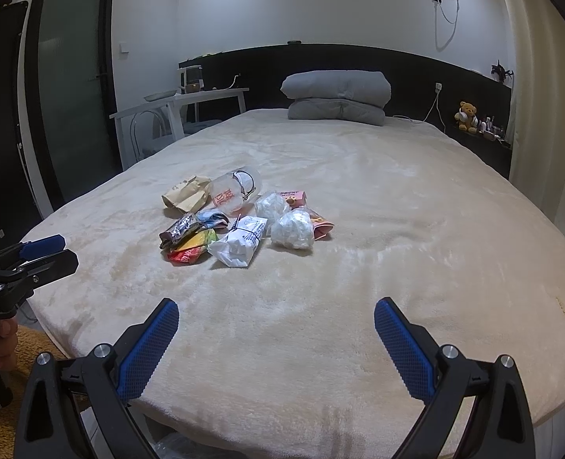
Operator: Distance from the spot at (303, 86) to the spot at (165, 93)?
1) 3165 millimeters
2) 1283 millimeters
3) 817 millimeters
4) 2015 millimeters
Robot: 3) 817 millimeters
Operator: Distance from the spot at (179, 121) to the spot at (81, 252)?
1) 1061 millimeters
2) 2298 millimeters
Robot: 1) 1061 millimeters
Operator: Distance from the spot at (195, 357) to the spot at (460, 240)?
1) 400 millimeters
2) 143 millimeters
3) 239 millimeters
4) 669 millimeters
Robot: 1) 400 millimeters
Operator: Which object, the spot at (165, 93) or the spot at (460, 240), has more distance to the camera?
1) the spot at (165, 93)
2) the spot at (460, 240)
Robot: 1) the spot at (165, 93)
Operator: Is the spot at (303, 86) at a shallower depth than the spot at (179, 121)?
1) No
2) Yes
Robot: 1) No
